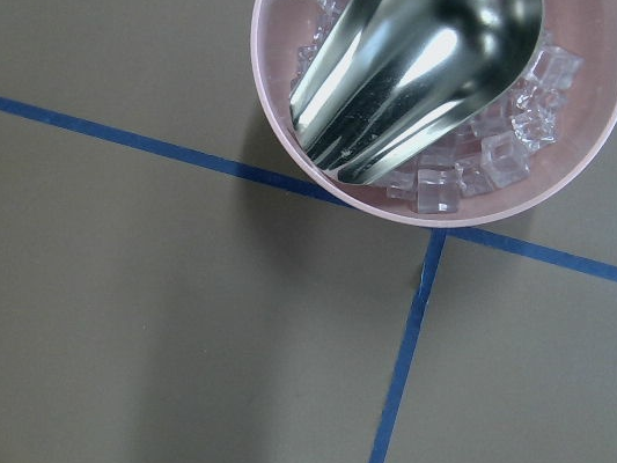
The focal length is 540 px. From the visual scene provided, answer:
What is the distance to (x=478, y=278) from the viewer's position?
0.37 metres

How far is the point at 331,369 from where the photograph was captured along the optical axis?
369mm

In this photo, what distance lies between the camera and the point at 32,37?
38.7 centimetres

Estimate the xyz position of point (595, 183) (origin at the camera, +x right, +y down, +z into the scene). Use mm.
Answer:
(200, -33, 380)

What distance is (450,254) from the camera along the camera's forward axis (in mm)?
376

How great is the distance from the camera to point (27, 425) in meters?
0.36

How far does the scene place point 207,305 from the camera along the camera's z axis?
1.223ft

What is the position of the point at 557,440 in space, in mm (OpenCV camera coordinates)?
(169, 142, 366)

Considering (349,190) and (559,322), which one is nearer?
(349,190)

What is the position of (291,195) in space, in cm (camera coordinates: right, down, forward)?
(-1.2, -2.6, 37.9)

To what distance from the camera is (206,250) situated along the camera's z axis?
1.233 ft

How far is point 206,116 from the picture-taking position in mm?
383

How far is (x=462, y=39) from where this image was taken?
301mm

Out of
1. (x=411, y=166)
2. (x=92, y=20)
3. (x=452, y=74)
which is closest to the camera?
(x=452, y=74)

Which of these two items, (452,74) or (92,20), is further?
(92,20)

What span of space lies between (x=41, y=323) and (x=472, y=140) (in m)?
0.32

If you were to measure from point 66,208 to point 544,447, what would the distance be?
0.37 m

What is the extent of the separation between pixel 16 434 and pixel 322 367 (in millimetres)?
219

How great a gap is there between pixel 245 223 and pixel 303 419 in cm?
14.2

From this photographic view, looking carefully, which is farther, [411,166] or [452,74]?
[411,166]

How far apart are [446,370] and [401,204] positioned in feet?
0.41

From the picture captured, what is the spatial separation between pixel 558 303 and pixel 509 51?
17.9 cm

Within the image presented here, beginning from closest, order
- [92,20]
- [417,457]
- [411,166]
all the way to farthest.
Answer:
[411,166]
[417,457]
[92,20]
